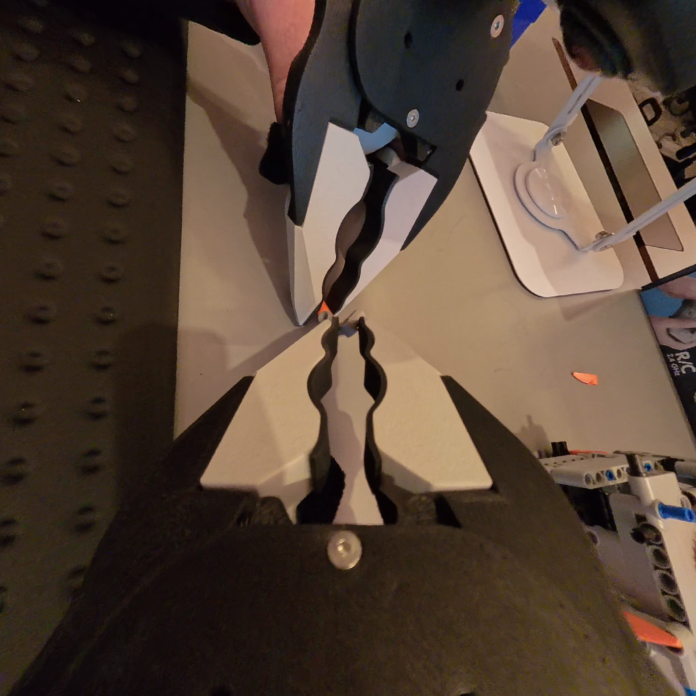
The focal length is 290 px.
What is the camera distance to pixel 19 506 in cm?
11.1

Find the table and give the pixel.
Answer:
(433, 320)

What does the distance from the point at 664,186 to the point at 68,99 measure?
699 mm

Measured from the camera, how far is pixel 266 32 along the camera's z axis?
119mm

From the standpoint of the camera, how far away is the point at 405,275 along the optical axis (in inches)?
9.09

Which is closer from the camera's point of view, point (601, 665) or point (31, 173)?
point (601, 665)

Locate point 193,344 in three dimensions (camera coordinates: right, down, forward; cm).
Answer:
(-8.8, -0.2, 16.6)

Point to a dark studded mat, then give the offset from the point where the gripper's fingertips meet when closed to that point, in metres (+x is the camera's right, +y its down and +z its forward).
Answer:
(75, 263), offset (-0.130, -0.025, -0.013)

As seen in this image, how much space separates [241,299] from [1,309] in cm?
10.1

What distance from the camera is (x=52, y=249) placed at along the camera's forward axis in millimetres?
138

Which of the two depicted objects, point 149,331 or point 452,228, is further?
point 452,228

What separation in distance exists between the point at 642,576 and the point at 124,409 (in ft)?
0.74

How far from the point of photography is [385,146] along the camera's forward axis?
0.15 metres

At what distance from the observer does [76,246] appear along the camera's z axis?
5.57 inches

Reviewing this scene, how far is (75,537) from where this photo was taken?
0.11 meters

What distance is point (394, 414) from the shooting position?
81 millimetres

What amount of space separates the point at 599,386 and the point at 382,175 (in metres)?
0.28

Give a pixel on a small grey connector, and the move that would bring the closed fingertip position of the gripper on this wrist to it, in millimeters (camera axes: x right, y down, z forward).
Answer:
(346,330), offset (-1, 5, 13)

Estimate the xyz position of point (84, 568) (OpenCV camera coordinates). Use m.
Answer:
(-0.101, 0.084, 0.112)

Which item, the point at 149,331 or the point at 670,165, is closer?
the point at 149,331
